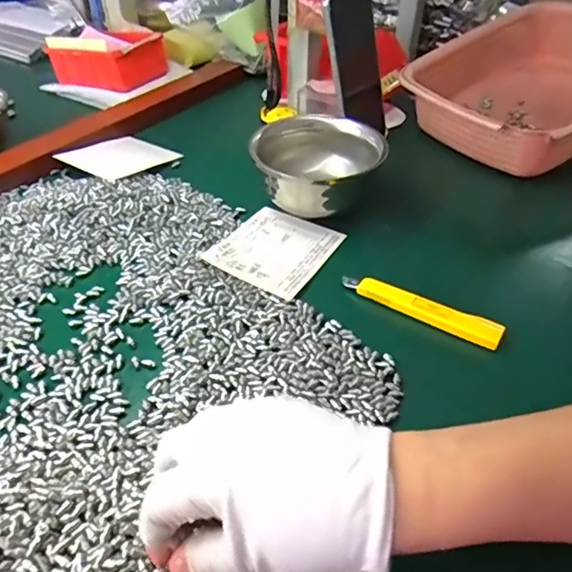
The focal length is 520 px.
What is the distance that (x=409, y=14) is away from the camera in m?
0.804

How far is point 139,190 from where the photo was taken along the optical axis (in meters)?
0.511

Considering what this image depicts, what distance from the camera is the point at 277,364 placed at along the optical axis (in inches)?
14.47

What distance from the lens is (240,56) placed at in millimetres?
769

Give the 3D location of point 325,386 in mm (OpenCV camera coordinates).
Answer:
(27, 68, 352)

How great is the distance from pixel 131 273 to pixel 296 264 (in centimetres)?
14.2

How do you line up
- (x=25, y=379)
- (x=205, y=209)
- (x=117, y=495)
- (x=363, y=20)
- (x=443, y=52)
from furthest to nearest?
(x=443, y=52) → (x=363, y=20) → (x=205, y=209) → (x=25, y=379) → (x=117, y=495)

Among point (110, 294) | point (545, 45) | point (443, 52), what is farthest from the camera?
point (443, 52)

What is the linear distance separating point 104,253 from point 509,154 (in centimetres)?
41.7

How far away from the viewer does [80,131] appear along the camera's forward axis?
26.76 inches

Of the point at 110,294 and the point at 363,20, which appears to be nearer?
the point at 110,294

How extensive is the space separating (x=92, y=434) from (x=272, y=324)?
0.146 meters

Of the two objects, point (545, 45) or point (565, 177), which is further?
point (545, 45)

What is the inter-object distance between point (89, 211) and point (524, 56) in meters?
0.623

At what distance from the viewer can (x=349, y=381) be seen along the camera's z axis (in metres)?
0.356

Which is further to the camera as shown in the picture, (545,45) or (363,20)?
(545,45)

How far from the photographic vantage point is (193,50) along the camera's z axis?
761mm

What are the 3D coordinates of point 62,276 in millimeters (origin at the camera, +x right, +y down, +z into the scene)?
(-190, -8, 441)

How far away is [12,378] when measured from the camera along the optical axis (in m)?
0.360

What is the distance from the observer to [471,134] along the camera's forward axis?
1.807 feet

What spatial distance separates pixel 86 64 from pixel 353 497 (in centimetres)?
66.3

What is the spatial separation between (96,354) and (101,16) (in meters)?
0.606

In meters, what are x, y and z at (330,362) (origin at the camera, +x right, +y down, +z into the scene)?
(0.032, 0.054, 0.366)
